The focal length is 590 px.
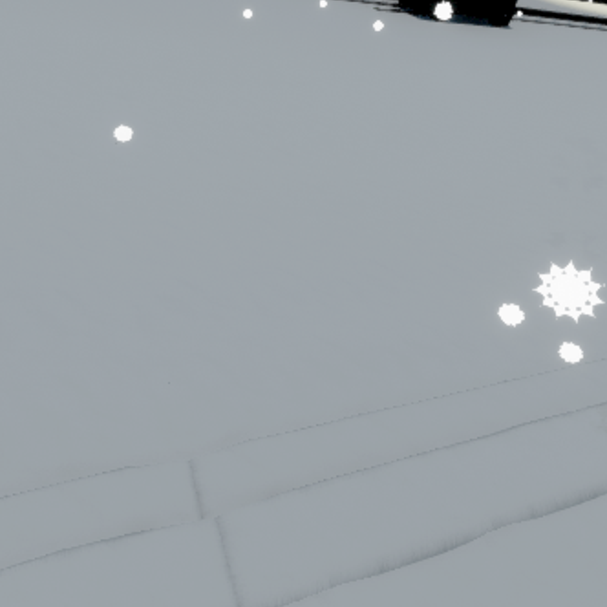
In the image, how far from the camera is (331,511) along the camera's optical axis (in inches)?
86.9

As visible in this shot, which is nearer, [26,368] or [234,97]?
[26,368]

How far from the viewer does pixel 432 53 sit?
29.9 ft

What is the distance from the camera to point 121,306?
10.8 feet

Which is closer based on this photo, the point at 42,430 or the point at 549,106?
the point at 42,430

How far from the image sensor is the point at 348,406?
297 centimetres

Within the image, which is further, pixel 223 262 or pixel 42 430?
pixel 223 262

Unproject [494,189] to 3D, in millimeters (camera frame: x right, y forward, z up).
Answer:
(1774, 5216, 1068)

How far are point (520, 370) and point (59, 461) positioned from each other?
7.66ft

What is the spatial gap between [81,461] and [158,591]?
2.67 feet

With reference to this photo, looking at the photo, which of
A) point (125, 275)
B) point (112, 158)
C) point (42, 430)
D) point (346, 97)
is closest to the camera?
point (42, 430)

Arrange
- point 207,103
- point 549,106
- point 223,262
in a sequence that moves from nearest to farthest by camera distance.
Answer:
point 223,262
point 207,103
point 549,106

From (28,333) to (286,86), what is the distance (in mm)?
4604

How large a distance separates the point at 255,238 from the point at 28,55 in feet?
13.2

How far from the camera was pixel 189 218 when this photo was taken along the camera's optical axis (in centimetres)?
406

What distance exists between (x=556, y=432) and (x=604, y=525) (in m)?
0.40

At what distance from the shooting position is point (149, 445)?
8.71ft

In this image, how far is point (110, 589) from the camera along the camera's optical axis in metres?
1.93

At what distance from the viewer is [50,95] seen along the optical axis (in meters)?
5.31

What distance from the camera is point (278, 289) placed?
11.8 ft

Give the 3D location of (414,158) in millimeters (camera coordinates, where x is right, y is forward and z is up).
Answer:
(1081, 5489, 1429)

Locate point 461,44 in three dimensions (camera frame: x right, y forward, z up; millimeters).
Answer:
(2956, 10091, 4832)

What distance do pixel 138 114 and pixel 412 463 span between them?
13.9 ft
